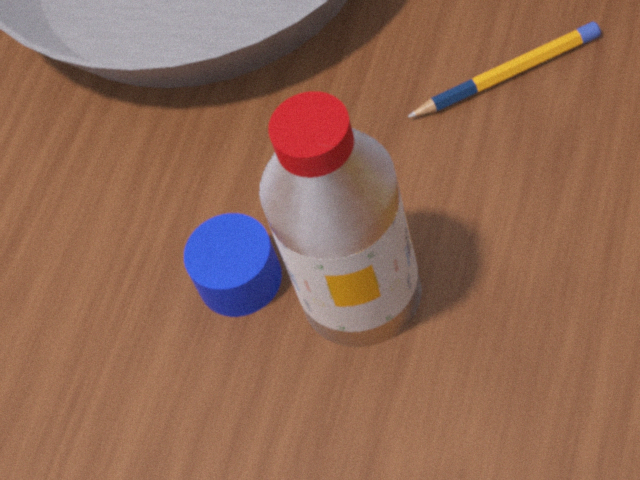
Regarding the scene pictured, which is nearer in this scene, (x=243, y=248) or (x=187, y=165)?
(x=243, y=248)

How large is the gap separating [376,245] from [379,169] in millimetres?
31

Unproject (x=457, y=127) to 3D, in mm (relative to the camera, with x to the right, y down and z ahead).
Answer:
(66, -54, 611)

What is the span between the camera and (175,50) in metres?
0.664

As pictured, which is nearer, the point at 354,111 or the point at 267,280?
the point at 267,280

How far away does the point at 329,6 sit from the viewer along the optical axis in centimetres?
62.4

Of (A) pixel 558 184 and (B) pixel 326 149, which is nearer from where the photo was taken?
(B) pixel 326 149

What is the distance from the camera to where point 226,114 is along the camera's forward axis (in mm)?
641

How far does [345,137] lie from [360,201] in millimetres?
30

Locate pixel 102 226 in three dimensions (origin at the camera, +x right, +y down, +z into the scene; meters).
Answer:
(-0.105, -0.007, 0.618)

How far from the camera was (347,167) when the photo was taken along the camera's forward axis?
1.553 feet

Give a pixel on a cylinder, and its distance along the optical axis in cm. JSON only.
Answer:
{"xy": [233, 264], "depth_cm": 56.2}

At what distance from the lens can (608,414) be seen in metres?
0.522

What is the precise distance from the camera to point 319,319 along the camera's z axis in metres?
0.547

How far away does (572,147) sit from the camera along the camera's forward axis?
0.593 metres

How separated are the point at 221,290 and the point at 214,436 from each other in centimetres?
6.3

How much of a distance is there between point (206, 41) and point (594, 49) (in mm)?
198

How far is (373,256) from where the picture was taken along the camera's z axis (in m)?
0.502
